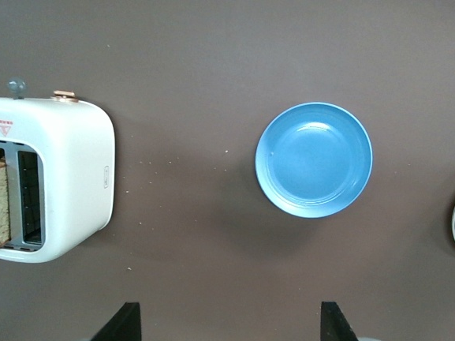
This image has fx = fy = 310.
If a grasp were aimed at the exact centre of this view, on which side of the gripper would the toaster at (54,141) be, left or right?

Left

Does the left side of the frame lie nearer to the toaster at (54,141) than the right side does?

Yes

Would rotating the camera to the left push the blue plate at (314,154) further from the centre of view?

Yes

